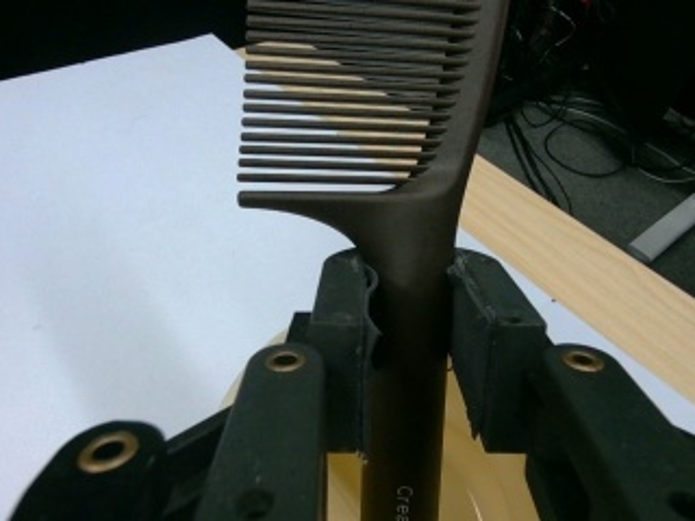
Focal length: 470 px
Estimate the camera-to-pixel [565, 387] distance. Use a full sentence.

Pixel [565, 387] has a depth from the camera of 62 mm.

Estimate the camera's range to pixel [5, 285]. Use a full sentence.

Looking through the camera, pixel [5, 285] is about 255 mm away.

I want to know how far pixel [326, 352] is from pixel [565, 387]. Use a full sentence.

The direct distance between pixel [326, 352] and pixel [565, 387] works out to 35 mm.

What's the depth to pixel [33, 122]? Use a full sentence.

Along the camera's viewing axis, pixel [33, 122] is 350 mm out.

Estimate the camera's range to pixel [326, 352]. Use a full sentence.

Seen from the camera, pixel [326, 352] lies at a depth of 74 mm.

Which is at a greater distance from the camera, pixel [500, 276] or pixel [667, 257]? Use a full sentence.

Measured from the camera, the farther of pixel [500, 276] and pixel [667, 257] is pixel [667, 257].

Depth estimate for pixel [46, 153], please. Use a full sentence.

The range from the camera to pixel [46, 153] is 329 mm.

